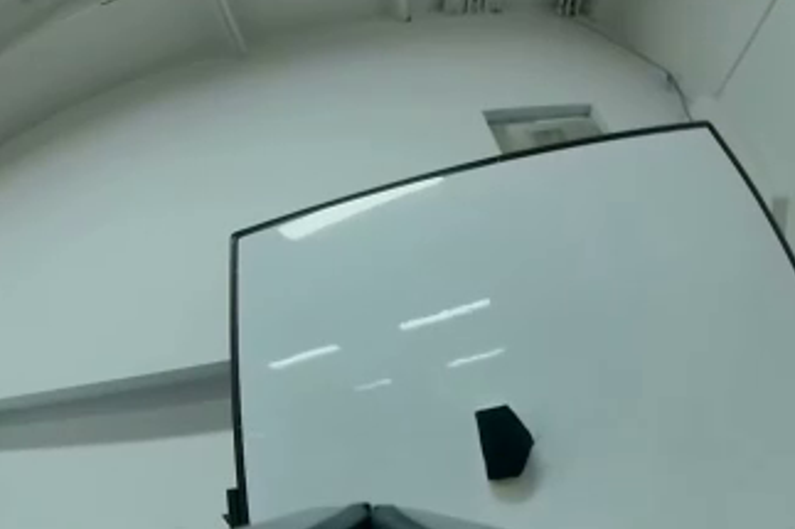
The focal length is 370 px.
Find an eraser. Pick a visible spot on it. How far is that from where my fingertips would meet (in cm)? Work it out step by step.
Where the fingertips would meet: at (352, 491), depth ~ 10.7 cm
Eraser: at (500, 441), depth ~ 53.0 cm
Forward = object depth - fingertip depth = 53.0 - 10.7 = 42.3 cm
Right of the fingertips ~ 19.6 cm
Down from the fingertips ~ 13.5 cm
Straight-line distance = sqrt(forward**2 + right**2 + down**2) = sqrt(42.3**2 + 19.6**2 + 13.5**2) = 48.5 cm
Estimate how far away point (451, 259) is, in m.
0.69
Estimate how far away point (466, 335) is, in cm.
62.8
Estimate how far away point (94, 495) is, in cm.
88.3
